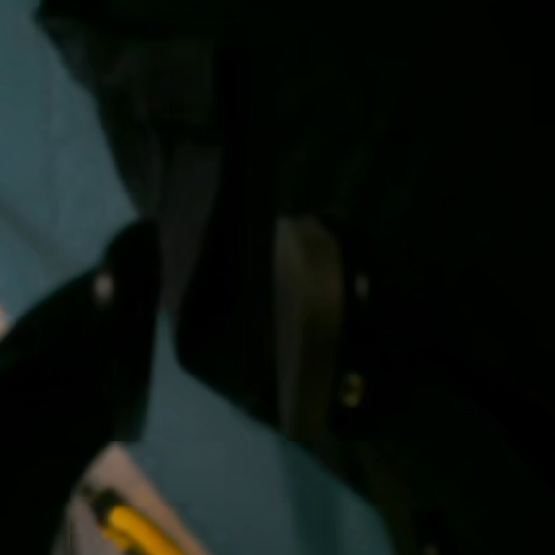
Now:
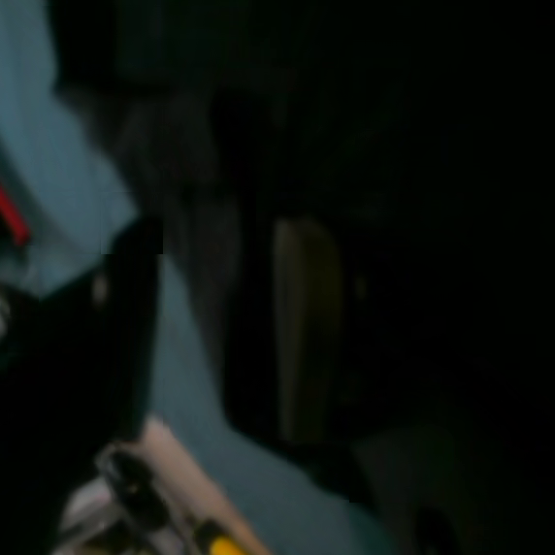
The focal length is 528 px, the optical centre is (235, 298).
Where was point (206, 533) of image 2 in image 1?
[104, 502]
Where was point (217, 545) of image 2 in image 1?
[116, 513]
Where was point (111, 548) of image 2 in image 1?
out of view
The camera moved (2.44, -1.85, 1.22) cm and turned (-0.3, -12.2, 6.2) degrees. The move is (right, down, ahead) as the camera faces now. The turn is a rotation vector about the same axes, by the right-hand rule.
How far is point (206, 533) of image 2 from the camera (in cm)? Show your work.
Same point in image 1: (104, 502)
Lens distortion: small
Without the rotation = (104, 502) rotated by (0.3, 12.2, -6.2) degrees = (241, 500)
Disparity in x = 241 - 206 = 35 px
Pixels from centre = 241 - 235 = 6 px
Depth = (focal length * move right - pixels from centre * move ahead) / disparity = (528 * 2.44 - 6 * 1.22) / 35 = (1288.32 - 7.32) / 35 = 1281 / 35 = 36.6 cm
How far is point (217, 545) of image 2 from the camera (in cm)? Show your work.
Same point in image 1: (116, 513)
Lens distortion: small
Without the rotation = (116, 513) rotated by (0.3, 12.2, -6.2) degrees = (253, 511)
Disparity in x = 253 - 217 = 36 px
Pixels from centre = 253 - 235 = 18 px
Depth = (focal length * move right - pixels from centre * move ahead) / disparity = (528 * 2.44 - 18 * 1.22) / 36 = (1288.32 - 21.96) / 36 = 1266.36 / 36 = 35.2 cm
